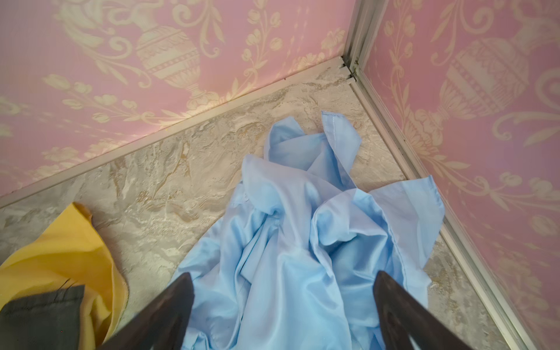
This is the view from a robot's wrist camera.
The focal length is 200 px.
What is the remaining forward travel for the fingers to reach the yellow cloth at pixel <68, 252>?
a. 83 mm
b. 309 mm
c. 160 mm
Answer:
c.
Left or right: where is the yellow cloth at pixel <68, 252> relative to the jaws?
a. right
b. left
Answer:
b.
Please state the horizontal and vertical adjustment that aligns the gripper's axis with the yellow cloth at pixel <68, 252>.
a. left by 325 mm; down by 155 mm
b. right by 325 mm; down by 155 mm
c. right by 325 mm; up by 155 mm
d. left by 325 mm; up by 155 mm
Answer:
a.
